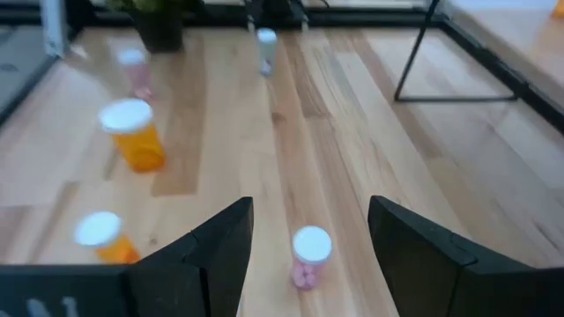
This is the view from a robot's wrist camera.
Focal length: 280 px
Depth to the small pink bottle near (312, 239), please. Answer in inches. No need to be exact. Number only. 8
